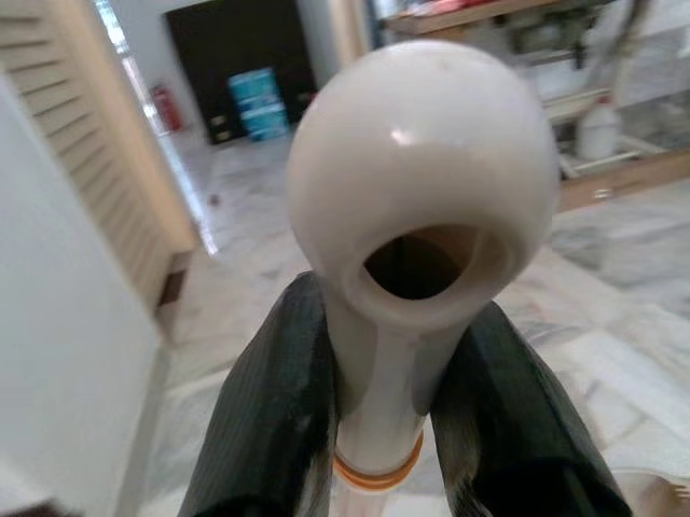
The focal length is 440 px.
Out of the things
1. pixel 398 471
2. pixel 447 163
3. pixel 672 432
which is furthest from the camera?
pixel 672 432

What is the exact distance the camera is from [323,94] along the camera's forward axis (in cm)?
6.1

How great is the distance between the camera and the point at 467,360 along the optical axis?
0.070 metres

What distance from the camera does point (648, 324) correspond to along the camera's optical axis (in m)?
1.018

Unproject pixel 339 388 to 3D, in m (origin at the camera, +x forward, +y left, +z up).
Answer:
(0.074, 0.002, -0.023)

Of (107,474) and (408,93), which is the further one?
(107,474)

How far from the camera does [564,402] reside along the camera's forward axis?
0.207 ft

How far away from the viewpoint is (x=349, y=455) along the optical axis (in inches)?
3.77

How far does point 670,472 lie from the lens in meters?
0.765

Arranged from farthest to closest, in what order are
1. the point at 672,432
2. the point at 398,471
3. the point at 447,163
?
the point at 672,432
the point at 398,471
the point at 447,163

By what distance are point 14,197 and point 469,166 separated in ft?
3.246

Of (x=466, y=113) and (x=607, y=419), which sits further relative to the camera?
(x=607, y=419)

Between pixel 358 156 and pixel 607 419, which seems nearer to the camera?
pixel 358 156

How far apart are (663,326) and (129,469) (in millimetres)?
1208

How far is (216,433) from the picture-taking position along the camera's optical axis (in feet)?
0.199

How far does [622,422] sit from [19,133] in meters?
1.304

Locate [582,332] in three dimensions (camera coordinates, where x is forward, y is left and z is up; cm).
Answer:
(103.6, -54.6, -18.3)

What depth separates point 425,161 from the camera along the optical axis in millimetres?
53

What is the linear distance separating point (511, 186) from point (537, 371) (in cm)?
2.9

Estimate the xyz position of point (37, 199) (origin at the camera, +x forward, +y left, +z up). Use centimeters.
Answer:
(86.2, 61.7, 10.8)

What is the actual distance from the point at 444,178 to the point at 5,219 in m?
0.955

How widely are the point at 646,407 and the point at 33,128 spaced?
136.0cm

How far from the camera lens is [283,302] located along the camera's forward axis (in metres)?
0.082
